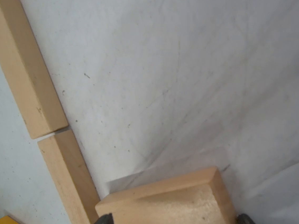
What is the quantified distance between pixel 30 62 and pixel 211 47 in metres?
0.119

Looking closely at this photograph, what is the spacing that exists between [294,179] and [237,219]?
34 millimetres

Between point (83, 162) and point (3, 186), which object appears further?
point (3, 186)

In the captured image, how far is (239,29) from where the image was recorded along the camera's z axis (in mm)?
71

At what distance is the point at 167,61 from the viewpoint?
0.091m

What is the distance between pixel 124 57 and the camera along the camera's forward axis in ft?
0.342

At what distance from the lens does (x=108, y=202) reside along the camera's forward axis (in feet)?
0.386

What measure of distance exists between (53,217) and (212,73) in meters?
0.200

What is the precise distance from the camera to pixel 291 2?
0.197 ft

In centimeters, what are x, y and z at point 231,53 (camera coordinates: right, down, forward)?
(3.6, -2.4, 7.4)

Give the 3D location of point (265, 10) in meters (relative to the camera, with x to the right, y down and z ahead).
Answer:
(0.045, -0.036, 0.065)

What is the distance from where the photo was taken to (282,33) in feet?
0.206

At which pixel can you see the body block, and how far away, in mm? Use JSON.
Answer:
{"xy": [168, 209], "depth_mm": 93}

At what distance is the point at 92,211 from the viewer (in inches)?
5.31

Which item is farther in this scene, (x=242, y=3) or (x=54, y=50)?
(x=54, y=50)

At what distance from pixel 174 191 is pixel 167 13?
0.082m

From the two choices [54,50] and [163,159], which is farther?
[54,50]

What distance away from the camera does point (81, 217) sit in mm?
134
